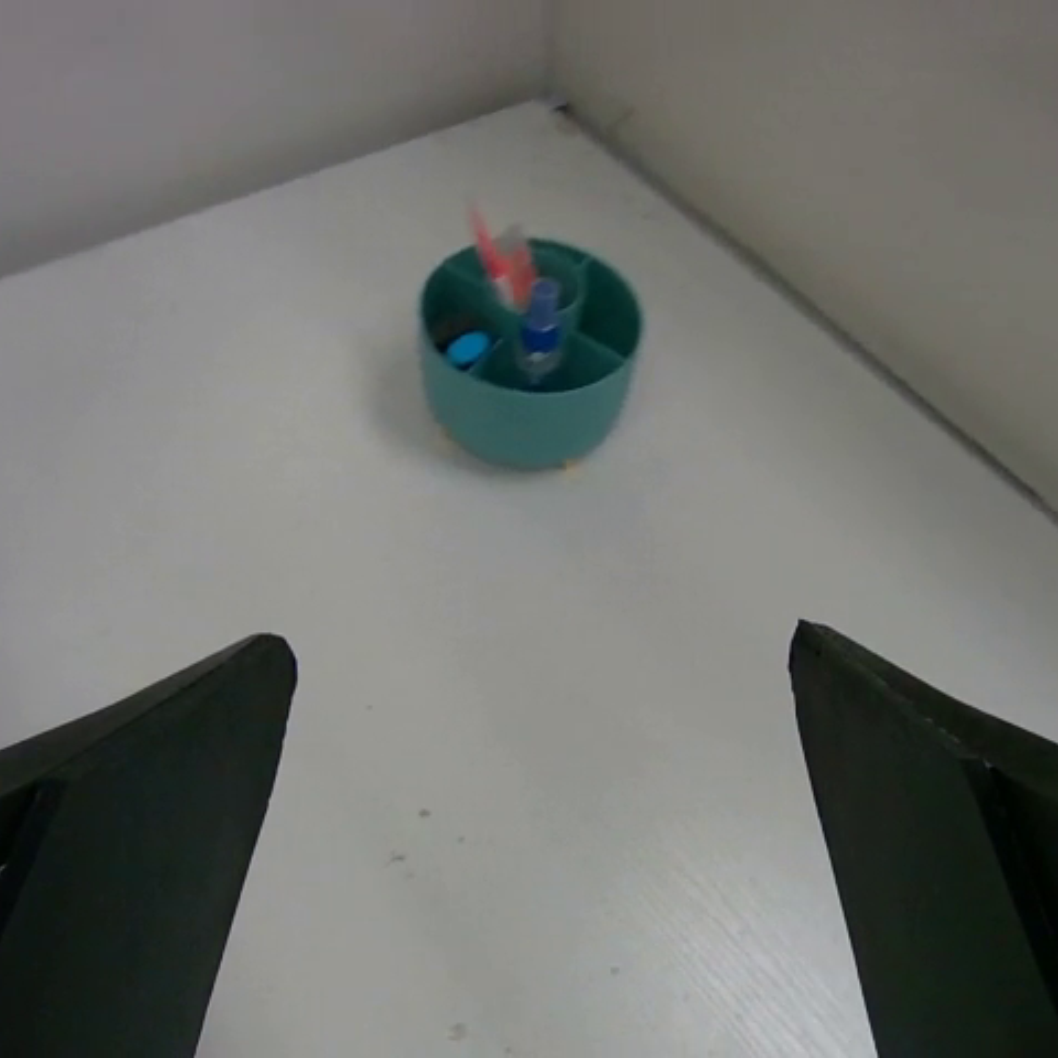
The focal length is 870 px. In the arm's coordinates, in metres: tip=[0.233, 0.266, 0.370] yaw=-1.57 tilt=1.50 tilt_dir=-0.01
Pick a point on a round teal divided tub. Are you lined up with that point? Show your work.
Round teal divided tub: pixel (519, 424)
Going straight down, the gripper lands at: (478, 987)
Offset right in the picture ≈ 0.006 m
Offset up in the picture ≈ 0.310 m
Picture right, in the arm's axes = (cos(yaw), sin(yaw)) = (cos(-1.57), sin(-1.57)) = (0.001, -1.000)
Picture up, in the arm's axes = (-sin(yaw), cos(yaw)) = (1.000, 0.001)
Move = offset right × picture right + offset up × picture up = 0.006 × (0.001, -1.000) + 0.310 × (1.000, 0.001) = (0.310, -0.006) m
Goal = tip + move = (0.233, 0.266) + (0.310, -0.006) = (0.543, 0.260) m
Distance to move = √(0.310² + (-0.006)²) = 0.310 m
Lined up (within 0.02 m)? 0.310 ≥ 0.02, so no
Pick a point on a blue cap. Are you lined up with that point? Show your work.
Blue cap: pixel (466, 351)
Going straight down, the gripper lands at: (478, 987)
Offset right in the picture ≈ -0.030 m
Offset up in the picture ≈ 0.325 m
Picture right, in the arm's axes = (cos(yaw), sin(yaw)) = (cos(-1.57), sin(-1.57)) = (0.001, -1.000)
Picture up, in the arm's axes = (-sin(yaw), cos(yaw)) = (1.000, 0.001)
Move = offset right × picture right + offset up × picture up = -0.030 × (0.001, -1.000) + 0.325 × (1.000, 0.001) = (0.325, 0.030) m
Goal = tip + move = (0.233, 0.266) + (0.325, 0.030) = (0.558, 0.296) m
Distance to move = √(0.325² + 0.030²) = 0.326 m
Lined up (within 0.02 m)? 0.326 ≥ 0.02, so no
